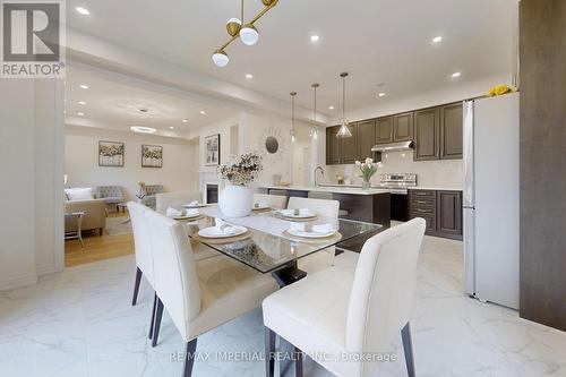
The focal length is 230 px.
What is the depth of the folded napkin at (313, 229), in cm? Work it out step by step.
Edge pixels: (288, 230), (336, 230)
Actual size ~ 30.8 cm
Apparent size = 336 - 288 = 48 px
Distance from the camera = focal length * actual size / apparent size = 230 * 30.8 / 48 = 147.6 cm
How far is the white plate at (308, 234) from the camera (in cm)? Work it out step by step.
Edge pixels: (287, 233), (335, 234)
Actual size ~ 29.2 cm
Apparent size = sqrt((335 - 287)**2 + (234 - 233)**2) = 48 px
Distance from the camera = focal length * actual size / apparent size = 230 * 29.2 / 48 = 139.9 cm
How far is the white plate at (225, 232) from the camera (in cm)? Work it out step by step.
Edge pixels: (197, 233), (247, 230)
Actual size ~ 31.2 cm
Apparent size = sqrt((247 - 197)**2 + (233 - 230)**2) = 50 px
Distance from the camera = focal length * actual size / apparent size = 230 * 31.2 / 50 = 143.5 cm
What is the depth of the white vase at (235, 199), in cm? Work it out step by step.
Edge pixels: (218, 200), (253, 200)
Actual size ~ 29.0 cm
Apparent size = 253 - 218 = 35 px
Distance from the camera = focal length * actual size / apparent size = 230 * 29.0 / 35 = 190.6 cm
